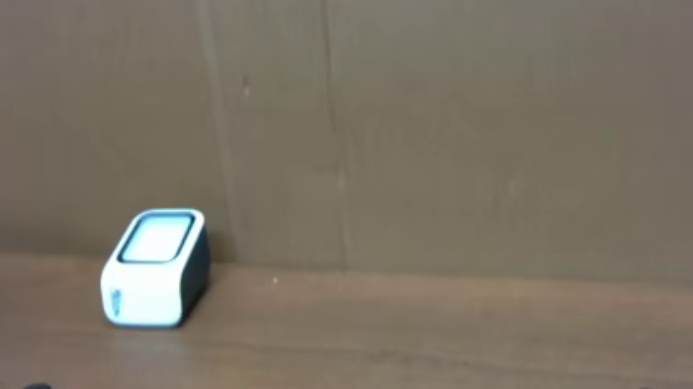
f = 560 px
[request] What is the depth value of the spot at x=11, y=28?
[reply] About 27.1 in.
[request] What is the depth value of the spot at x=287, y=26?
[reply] About 23.5 in.
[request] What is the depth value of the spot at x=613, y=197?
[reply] About 22.7 in.
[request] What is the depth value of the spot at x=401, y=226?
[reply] About 25.5 in.
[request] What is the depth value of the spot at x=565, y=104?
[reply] About 21.9 in.
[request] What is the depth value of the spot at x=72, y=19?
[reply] About 26.0 in.
